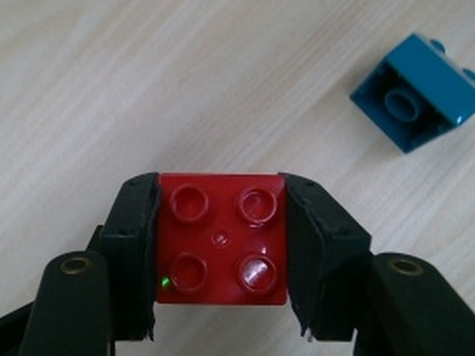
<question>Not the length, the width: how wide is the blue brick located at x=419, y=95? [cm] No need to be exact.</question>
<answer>approximately 3 cm</answer>
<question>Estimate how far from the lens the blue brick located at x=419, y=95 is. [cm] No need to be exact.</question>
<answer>approximately 13 cm</answer>
